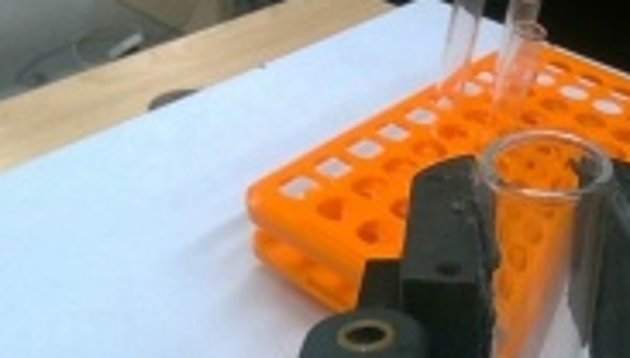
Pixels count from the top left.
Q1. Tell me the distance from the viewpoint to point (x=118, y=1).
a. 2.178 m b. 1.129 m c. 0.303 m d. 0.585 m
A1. a. 2.178 m

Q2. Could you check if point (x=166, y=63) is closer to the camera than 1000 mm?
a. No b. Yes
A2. b. Yes

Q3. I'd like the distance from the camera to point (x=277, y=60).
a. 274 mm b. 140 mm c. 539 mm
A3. c. 539 mm

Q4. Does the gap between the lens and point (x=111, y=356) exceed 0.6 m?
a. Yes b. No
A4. b. No

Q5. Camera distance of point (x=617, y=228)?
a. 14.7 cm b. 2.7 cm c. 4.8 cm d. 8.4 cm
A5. d. 8.4 cm

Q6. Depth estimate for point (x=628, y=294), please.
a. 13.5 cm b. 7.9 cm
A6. b. 7.9 cm

